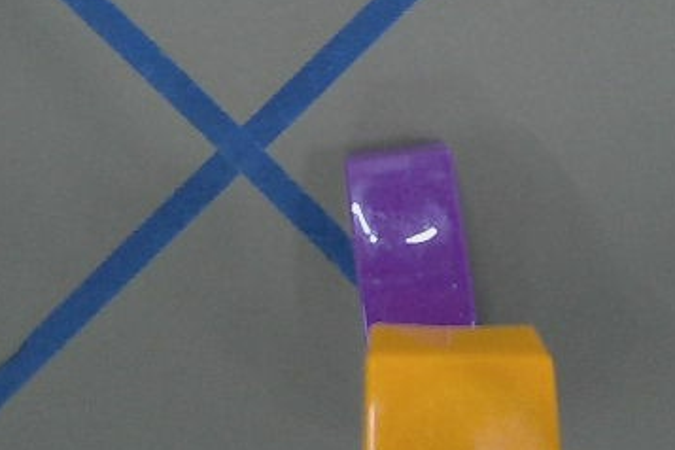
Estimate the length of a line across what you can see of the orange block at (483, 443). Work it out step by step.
True span ≈ 3.1 cm
Edge pixels: (363, 443), (558, 443)
Span in pixels = 558 - 363 = 195 px
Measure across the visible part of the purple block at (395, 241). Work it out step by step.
True span ≈ 3.0 cm
Edge pixels: (355, 247), (461, 232)
Span in pixels = √((461 - 355)² + (247 - 232)²) = 107 px
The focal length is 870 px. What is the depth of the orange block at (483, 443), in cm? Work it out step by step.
Depth = focal length × true span / span in pixels = 870 × 3.1 / 195 = 13.8 cm
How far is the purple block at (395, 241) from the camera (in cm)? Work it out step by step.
Depth = focal length × true span / span in pixels = 870 × 3.0 / 107 = 24.4 cm
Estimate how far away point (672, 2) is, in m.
0.268
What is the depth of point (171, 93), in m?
0.266
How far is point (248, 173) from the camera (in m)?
0.268
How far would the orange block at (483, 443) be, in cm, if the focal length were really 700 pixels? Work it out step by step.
Depth = focal length × true span / span in pixels = 700 × 3.1 / 195 = 11.1 cm
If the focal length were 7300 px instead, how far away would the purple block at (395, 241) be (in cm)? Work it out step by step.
Depth = focal length × true span / span in pixels = 7300 × 3.0 / 107 = 204.7 cm
